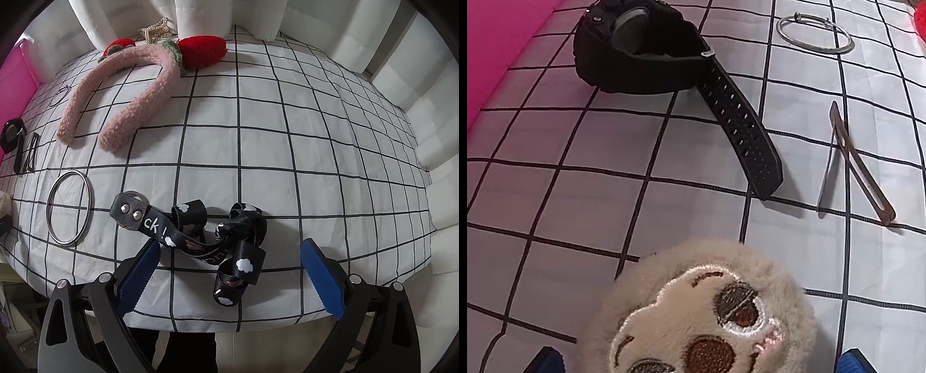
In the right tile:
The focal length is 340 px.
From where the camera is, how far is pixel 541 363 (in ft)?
0.27

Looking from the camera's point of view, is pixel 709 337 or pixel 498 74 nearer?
pixel 709 337

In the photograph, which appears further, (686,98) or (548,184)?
(686,98)

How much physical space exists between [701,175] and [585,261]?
6.4 centimetres

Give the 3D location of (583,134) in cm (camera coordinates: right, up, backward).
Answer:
(-5.9, 2.9, -17.1)

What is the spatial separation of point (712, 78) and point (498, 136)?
12.6 centimetres

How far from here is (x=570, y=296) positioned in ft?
0.42

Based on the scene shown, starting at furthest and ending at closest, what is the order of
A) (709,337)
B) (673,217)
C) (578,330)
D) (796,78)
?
(796,78), (673,217), (578,330), (709,337)

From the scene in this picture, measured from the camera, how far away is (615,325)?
90 millimetres

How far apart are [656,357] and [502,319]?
8.5cm

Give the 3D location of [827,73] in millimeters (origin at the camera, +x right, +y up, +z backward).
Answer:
(80, 74, -195)

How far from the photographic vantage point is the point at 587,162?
0.531 feet

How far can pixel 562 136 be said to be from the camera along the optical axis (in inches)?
6.76

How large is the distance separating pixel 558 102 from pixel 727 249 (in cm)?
14.1

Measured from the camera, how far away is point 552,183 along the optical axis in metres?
0.16

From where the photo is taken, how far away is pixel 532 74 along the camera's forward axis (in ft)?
0.66

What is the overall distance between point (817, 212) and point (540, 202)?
5.07 inches

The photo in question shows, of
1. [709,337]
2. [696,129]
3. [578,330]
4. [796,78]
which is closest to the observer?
[709,337]

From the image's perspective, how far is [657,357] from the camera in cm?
8.1

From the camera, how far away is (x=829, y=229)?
14.2 cm

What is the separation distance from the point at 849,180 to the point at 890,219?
28mm

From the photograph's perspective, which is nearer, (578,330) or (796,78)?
(578,330)

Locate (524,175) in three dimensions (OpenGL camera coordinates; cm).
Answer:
(-8.8, 0.9, -16.0)
